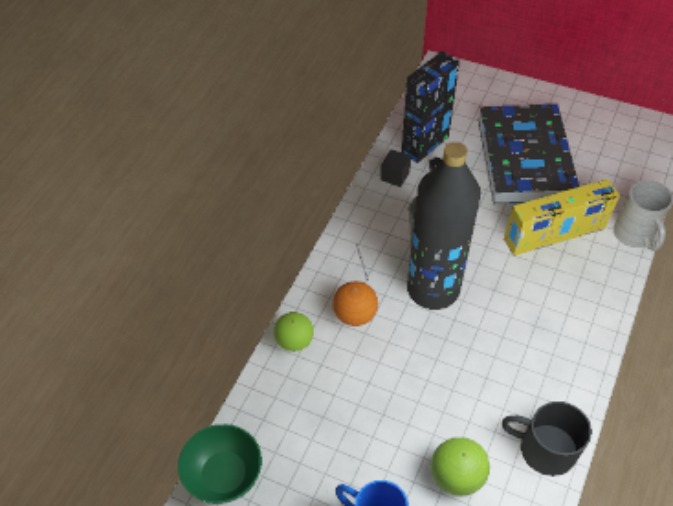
[request] Based on this photo, what's the distance between the point at (596,90) and the bottle at (442,230) (metres)? Just the number.
[reply] 0.63
[request] Find the distance between the box at (560,217) and the camera. Use metres. Just the number.
[reply] 1.26
[request] Find the depth of the book at (525,153). Use metres. Just the number.
[reply] 1.41
[request] Tell me: the point at (301,325) or the point at (545,123), which is nearer the camera?
[reply] point at (301,325)
[request] Identify whichever of the point at (400,164) and the bottle at (442,230) lies farther from the camera.
[reply] point at (400,164)
[request] How far would I have to move to get from the box at (560,217) to the point at (545,123) in a straight line (metres)? Just the number.
[reply] 0.26
[request] Report the point-to-point distance between the book at (525,153) and the point at (301,325). Use metres. Just the number.
[reply] 0.54
